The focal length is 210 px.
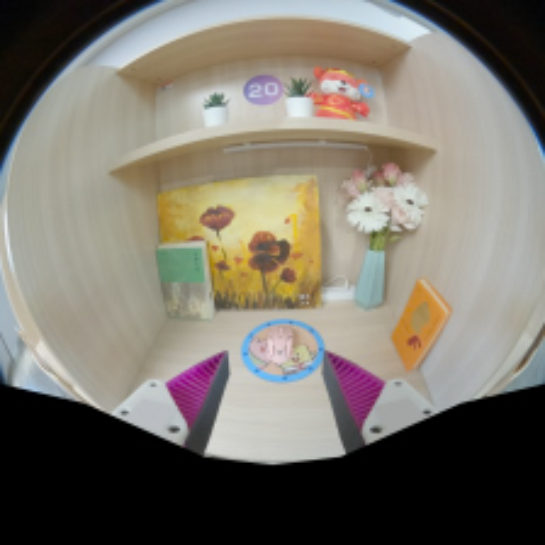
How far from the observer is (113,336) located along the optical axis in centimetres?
38.4

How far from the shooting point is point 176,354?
1.715 feet

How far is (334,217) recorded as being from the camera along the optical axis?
24.78 inches

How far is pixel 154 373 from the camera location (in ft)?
1.494

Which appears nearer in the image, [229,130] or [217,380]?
[217,380]

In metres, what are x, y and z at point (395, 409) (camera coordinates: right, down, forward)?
(0.055, 0.062, 0.067)

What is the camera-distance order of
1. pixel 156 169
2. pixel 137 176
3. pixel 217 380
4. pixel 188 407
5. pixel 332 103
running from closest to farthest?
pixel 188 407
pixel 217 380
pixel 332 103
pixel 137 176
pixel 156 169

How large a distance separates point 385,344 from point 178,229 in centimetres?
69.2

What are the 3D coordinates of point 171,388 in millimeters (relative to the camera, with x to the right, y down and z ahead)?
(-55, 63, 93)

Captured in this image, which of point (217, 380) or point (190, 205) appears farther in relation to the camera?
point (190, 205)

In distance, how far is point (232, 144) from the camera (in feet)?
1.598

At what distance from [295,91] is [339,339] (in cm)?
59.7

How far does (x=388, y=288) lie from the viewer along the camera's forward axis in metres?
0.630

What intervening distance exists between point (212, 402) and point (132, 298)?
1.693ft

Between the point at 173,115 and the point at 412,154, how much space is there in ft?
2.314

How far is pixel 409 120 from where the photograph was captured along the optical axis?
0.341m

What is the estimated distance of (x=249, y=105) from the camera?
0.467 m

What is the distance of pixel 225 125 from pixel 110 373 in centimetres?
58.4

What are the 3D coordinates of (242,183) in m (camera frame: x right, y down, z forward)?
(-0.085, -0.244, 0.551)

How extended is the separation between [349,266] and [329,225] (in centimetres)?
16.5

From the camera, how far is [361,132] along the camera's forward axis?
0.964 feet

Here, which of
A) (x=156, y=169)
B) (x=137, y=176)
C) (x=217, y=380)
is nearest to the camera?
(x=217, y=380)

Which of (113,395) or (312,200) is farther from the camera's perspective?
(312,200)
